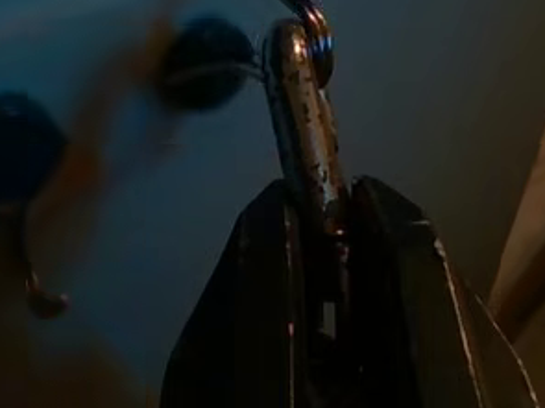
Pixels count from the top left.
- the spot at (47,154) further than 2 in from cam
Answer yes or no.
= Yes
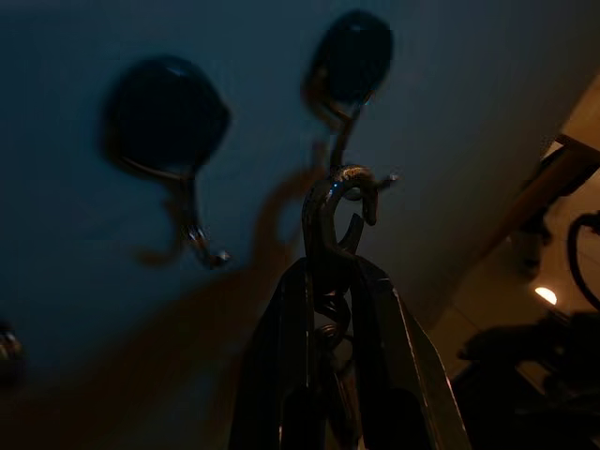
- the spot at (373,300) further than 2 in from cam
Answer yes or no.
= Yes
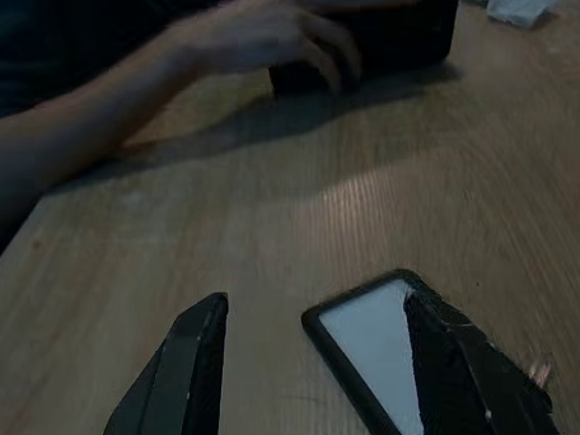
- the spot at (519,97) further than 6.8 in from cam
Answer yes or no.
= Yes
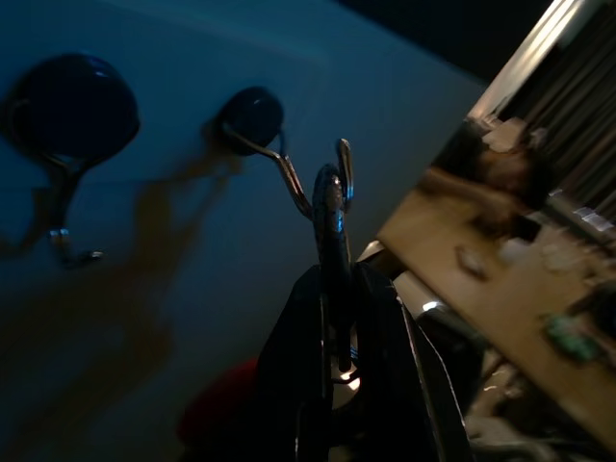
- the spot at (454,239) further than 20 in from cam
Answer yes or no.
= Yes
